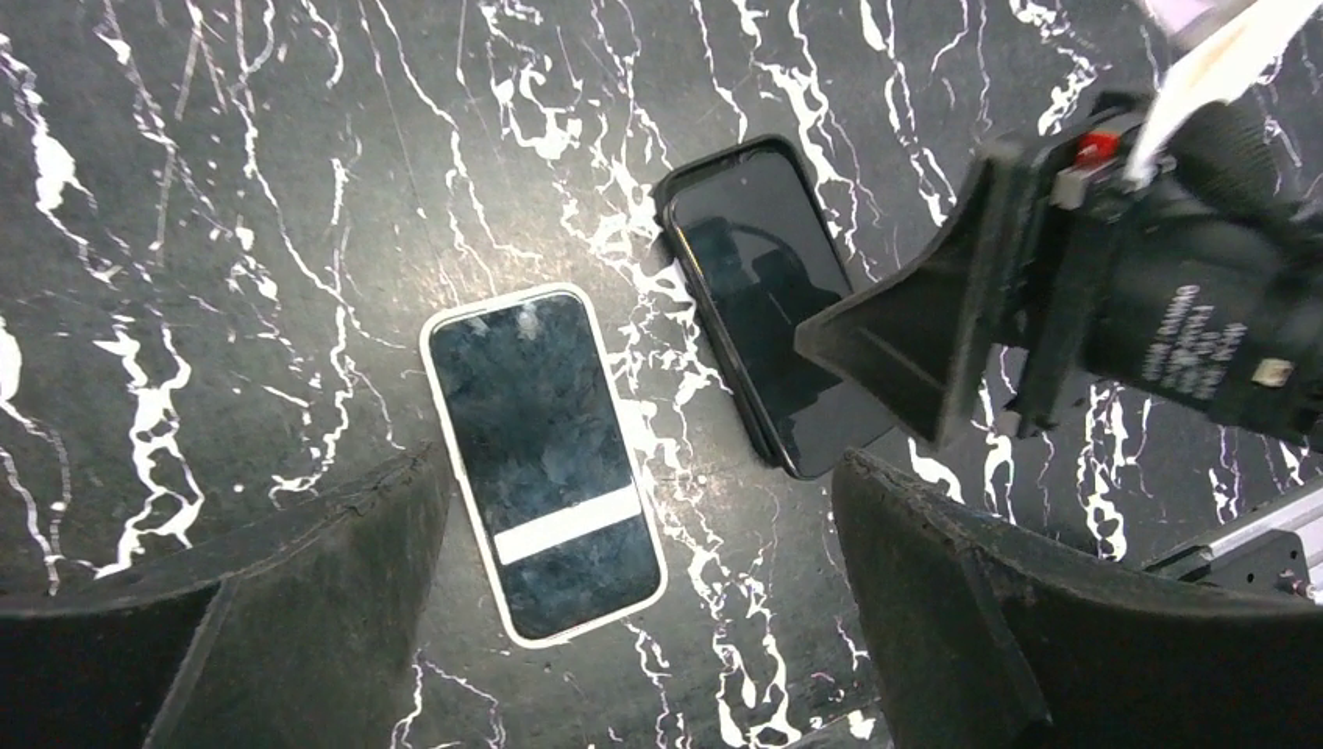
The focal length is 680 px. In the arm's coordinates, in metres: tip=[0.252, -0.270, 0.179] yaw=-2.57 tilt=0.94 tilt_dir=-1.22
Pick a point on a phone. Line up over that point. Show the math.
Phone: pixel (542, 461)
Where the gripper would land: (541, 430)
Offset right in the image ~ 0.001 m
Offset up in the image ~ -0.014 m
Image right, in the arm's axes = (cos(yaw), sin(yaw)) = (cos(-2.57), sin(-2.57)) = (-0.841, -0.541)
Image up, in the arm's axes = (-sin(yaw), cos(yaw)) = (0.541, -0.841)
Move = offset right * image right + offset up * image up = 0.001 * (-0.841, -0.541) + (-0.014) * (0.541, -0.841) = (-0.008, 0.011) m
Target = tip + move = (0.252, -0.270) + (-0.008, 0.011) = (0.244, -0.259) m
Length of the move = sqrt((-0.008)**2 + 0.011**2) = 0.014 m
Already lined up (within 0.02 m)? 0.014 < 0.02, so yes
